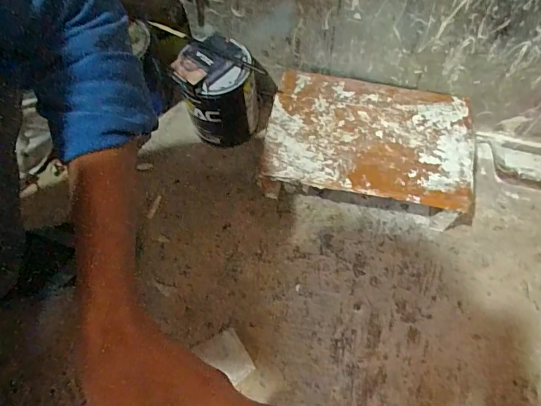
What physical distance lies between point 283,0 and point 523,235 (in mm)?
465

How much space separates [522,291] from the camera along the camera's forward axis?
1.859 feet

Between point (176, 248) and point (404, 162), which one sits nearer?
point (404, 162)

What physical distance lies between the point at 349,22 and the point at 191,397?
0.479 meters

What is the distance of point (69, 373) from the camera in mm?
532

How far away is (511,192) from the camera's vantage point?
0.629m

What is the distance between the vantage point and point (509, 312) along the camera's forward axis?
0.554m

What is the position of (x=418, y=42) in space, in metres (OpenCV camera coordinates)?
(0.190, -0.205, 0.538)

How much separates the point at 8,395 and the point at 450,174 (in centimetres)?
60.5

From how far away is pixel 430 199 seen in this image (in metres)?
0.530

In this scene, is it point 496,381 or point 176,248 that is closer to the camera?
point 496,381

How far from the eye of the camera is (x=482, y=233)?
599 mm

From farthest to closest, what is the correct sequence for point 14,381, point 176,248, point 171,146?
point 171,146 > point 176,248 > point 14,381

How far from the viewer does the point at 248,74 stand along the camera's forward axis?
57.5 cm

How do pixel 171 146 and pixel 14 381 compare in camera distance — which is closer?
pixel 14 381

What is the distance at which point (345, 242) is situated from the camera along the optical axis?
1.972ft

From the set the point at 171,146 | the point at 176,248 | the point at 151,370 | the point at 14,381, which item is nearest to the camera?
the point at 151,370

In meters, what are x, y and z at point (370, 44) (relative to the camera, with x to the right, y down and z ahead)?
(0.134, -0.212, 0.564)

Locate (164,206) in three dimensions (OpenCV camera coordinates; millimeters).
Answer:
(-162, 5, 640)

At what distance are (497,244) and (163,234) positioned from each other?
0.478 m

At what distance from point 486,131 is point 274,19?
1.177 ft

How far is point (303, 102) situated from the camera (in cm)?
59.3

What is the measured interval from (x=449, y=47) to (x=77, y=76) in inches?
17.67
